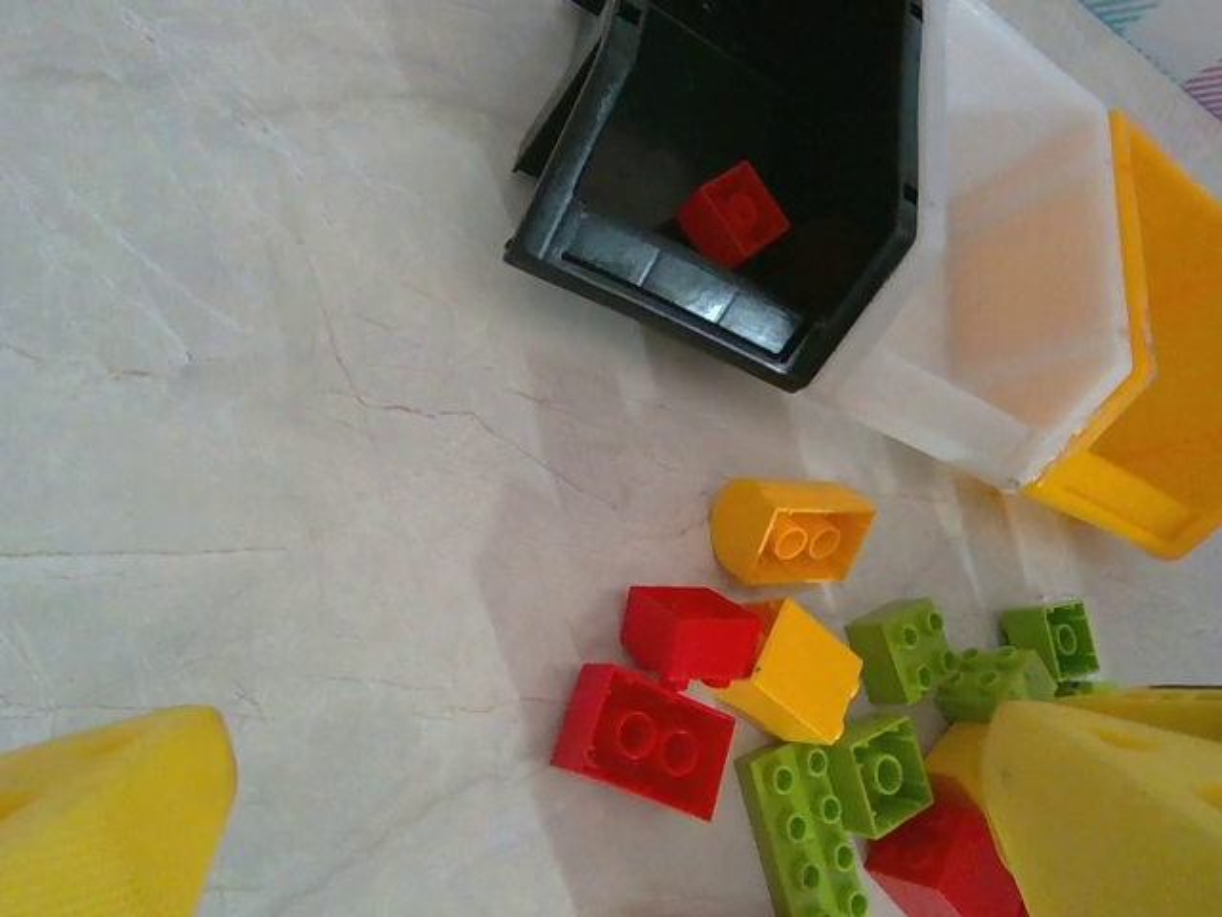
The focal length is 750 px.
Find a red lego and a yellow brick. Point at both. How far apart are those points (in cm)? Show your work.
Red lego: at (638, 736), depth ≈ 22.1 cm
Yellow brick: at (804, 682), depth ≈ 24.0 cm
Offset across the image ≈ 5.5 cm
Depth offset = 24.0 - 22.1 = 1.9 cm
Total distance = √(offset across the image² + depth offset²) = √(5.5² + 1.9²) = 5.8 cm
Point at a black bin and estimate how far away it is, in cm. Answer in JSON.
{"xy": [684, 90], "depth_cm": 32.3}
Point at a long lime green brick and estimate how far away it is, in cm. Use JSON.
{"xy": [808, 854], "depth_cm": 24.9}
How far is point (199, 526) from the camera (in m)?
0.20
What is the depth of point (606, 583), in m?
0.25
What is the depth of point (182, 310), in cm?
20.9
